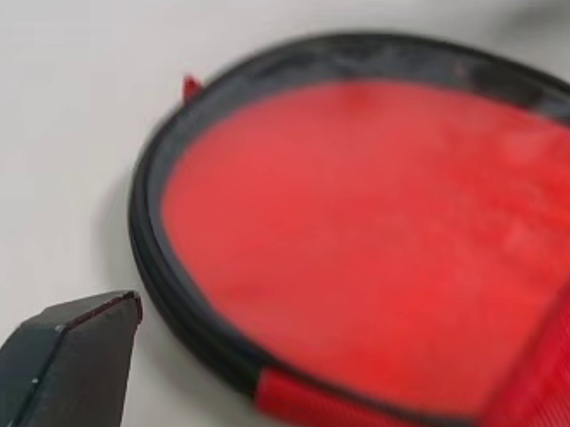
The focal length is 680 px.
Comparing how far point 563,103 and point 191,230 are from the camera, the farther is point 563,103.
Comparing how far point 339,155 and point 237,336 are from the camera, the farther is point 339,155.
Comparing how far point 502,324 and point 333,124 are from the camera, the farther is point 333,124.
Point 411,244 is at a depth of 22.6 cm.
